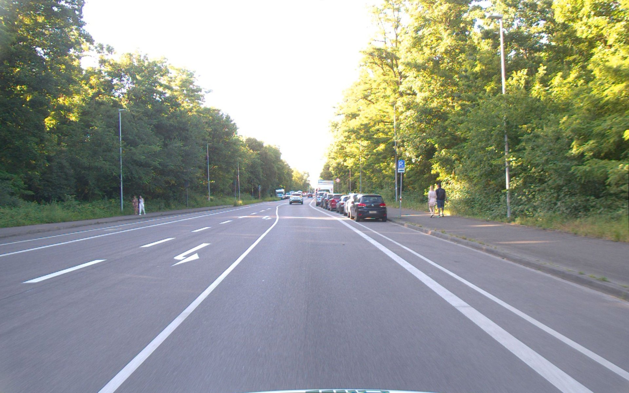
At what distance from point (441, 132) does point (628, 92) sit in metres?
18.0

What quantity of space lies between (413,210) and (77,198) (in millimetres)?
27420

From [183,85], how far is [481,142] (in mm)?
49625

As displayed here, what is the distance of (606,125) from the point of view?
16292 millimetres

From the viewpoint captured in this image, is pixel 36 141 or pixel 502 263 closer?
pixel 502 263

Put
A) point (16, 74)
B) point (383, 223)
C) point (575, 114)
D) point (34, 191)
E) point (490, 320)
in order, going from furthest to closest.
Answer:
point (34, 191), point (16, 74), point (383, 223), point (575, 114), point (490, 320)

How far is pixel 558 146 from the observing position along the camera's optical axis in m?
19.0

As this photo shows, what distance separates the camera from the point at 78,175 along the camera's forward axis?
4619 cm

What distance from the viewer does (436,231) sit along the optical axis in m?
20.2

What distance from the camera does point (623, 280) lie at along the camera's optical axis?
28.3ft

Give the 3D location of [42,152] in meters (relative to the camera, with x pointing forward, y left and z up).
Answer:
(37.79, 19.83, 2.81)

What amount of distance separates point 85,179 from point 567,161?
40.6m

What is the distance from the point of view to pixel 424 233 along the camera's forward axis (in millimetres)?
20175

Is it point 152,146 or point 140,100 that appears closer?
point 152,146

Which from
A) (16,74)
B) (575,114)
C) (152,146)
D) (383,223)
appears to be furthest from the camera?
(152,146)

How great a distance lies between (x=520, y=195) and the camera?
924 inches

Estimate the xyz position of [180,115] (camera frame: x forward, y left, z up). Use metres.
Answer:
(56.31, 14.79, 7.88)

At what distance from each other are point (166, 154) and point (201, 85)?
27.2 meters

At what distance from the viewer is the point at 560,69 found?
26.2 metres

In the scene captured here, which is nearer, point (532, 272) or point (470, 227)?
point (532, 272)

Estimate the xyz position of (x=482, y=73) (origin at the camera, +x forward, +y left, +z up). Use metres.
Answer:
(27.85, -8.58, 6.04)

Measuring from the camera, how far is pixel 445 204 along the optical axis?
2931 centimetres

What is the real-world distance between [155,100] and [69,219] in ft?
76.4
